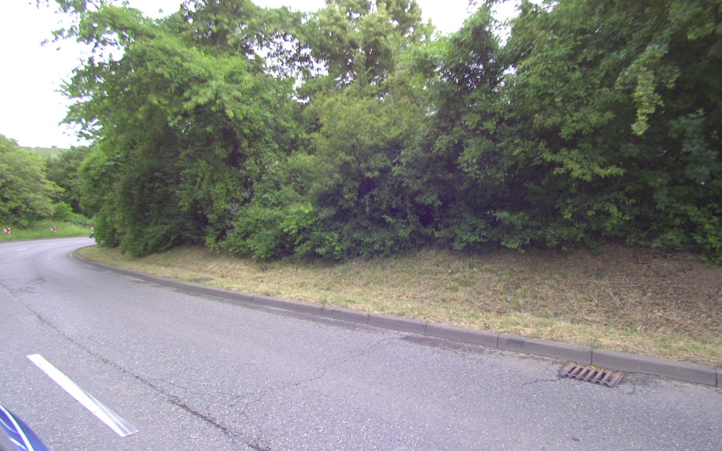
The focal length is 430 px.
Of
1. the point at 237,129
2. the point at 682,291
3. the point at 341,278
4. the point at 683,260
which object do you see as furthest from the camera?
the point at 237,129

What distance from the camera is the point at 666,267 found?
610 centimetres

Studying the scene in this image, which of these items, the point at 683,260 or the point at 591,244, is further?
the point at 591,244

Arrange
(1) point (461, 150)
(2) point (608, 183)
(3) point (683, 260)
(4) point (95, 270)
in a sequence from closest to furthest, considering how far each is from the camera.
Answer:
(3) point (683, 260) → (2) point (608, 183) → (1) point (461, 150) → (4) point (95, 270)

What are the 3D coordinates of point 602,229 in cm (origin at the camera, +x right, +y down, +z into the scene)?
(401, 7, 713)

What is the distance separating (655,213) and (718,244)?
84 centimetres

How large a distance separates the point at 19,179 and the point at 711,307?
60793 mm

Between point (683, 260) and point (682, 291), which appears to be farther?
point (683, 260)

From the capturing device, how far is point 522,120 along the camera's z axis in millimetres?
7501

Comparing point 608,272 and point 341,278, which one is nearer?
point 608,272

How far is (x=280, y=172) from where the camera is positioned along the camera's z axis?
12.8m

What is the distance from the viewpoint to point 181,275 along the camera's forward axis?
479 inches

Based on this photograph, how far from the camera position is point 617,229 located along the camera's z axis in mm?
6735

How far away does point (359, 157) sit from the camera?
8.81 m

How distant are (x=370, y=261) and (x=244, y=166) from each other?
5.89m

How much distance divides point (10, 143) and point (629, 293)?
208 feet

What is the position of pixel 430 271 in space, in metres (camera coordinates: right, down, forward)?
(1.33, 0.86, 8.27)

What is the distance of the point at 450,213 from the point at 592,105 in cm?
351

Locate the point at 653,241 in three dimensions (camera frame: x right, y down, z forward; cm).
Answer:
(446, 24, 654)

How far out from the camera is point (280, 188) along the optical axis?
1295cm

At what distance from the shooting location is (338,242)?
9933mm

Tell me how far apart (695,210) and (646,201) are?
0.89 meters

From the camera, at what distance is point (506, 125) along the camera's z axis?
6.79 m
